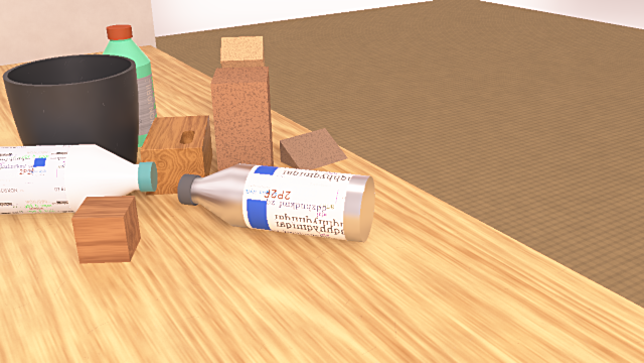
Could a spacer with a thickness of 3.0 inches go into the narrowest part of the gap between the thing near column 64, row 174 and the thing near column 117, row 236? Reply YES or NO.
NO

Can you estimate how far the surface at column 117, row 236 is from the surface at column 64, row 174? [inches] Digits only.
4.3

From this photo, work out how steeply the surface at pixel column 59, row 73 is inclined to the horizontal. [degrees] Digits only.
88

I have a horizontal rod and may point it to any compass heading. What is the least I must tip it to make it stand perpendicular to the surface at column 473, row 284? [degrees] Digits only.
90

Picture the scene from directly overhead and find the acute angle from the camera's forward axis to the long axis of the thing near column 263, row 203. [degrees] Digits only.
73

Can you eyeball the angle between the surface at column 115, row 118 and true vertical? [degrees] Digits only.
5

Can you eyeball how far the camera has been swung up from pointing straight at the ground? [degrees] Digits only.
67

